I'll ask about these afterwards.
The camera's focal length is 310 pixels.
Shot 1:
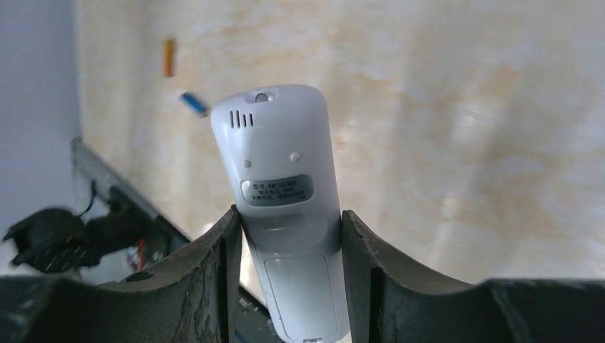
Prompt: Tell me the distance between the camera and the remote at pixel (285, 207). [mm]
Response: Maybe 123 millimetres.

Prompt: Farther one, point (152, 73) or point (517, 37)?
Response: Point (152, 73) lies farther out.

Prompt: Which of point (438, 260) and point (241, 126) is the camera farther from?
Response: Point (438, 260) is more distant.

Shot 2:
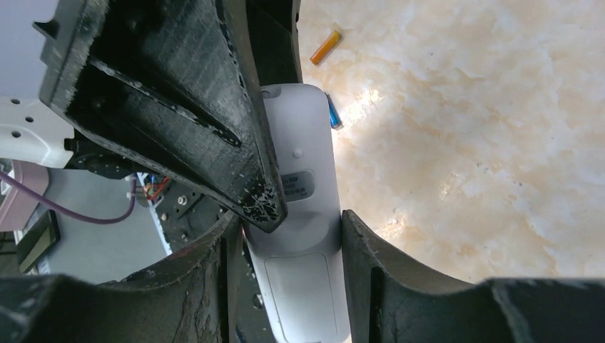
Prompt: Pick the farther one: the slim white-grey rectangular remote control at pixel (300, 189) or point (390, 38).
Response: Point (390, 38), I'd say.

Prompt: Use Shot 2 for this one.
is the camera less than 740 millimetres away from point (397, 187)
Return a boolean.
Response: True

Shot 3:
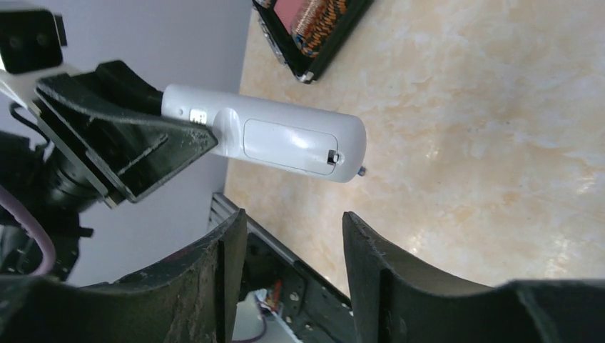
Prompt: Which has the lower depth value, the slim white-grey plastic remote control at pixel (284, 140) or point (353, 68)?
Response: The slim white-grey plastic remote control at pixel (284, 140) sits closer.

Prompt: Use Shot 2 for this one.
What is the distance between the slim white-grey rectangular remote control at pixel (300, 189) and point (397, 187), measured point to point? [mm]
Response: That's roughly 210 millimetres.

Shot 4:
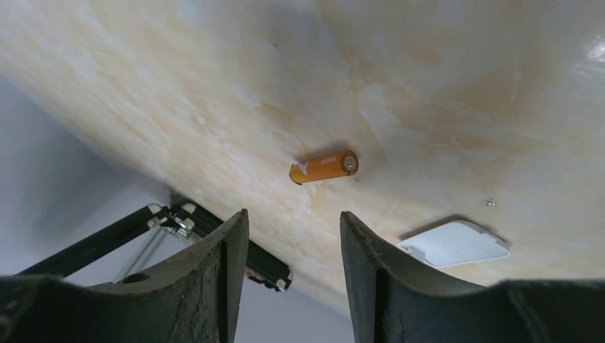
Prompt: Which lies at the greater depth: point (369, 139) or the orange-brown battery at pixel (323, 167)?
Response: That's the orange-brown battery at pixel (323, 167).

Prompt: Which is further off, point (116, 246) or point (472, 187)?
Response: Point (116, 246) is more distant.

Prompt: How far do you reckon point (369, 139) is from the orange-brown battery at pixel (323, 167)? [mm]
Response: Best guess: 28 millimetres.

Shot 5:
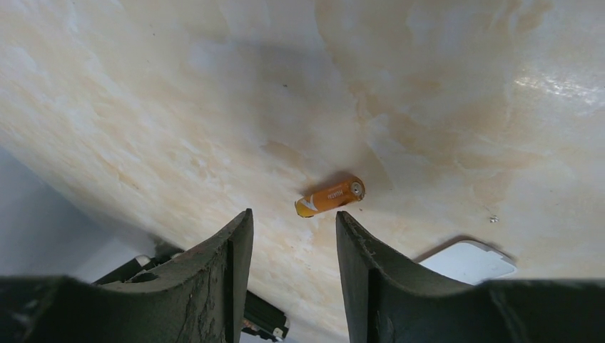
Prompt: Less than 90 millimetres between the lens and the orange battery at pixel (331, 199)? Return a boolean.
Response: False

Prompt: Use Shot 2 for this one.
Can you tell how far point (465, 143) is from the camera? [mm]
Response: About 280 millimetres.

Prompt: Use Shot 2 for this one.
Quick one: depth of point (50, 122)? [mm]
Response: 324 millimetres from the camera.

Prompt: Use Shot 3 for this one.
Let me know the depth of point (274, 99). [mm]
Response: Roughly 599 millimetres from the viewpoint.

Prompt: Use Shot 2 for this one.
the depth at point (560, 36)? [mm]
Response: 252 millimetres from the camera.

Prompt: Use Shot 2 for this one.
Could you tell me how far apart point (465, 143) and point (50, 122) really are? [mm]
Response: My estimate is 420 millimetres.

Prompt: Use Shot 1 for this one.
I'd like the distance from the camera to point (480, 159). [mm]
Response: 188 millimetres.

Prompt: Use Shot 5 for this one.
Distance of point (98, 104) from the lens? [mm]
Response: Close to 185 millimetres.

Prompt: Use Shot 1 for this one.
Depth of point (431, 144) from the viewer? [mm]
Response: Depth: 205 millimetres.

